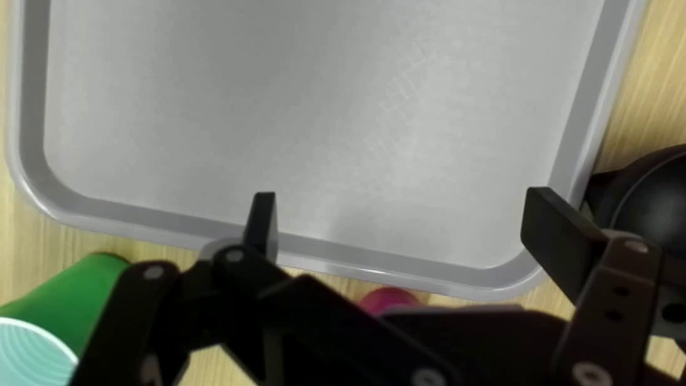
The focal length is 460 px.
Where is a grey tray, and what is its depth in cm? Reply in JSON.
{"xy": [285, 61], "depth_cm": 32.6}
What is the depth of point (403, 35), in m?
0.320
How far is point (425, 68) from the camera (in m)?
0.325
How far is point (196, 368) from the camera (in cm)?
38.6
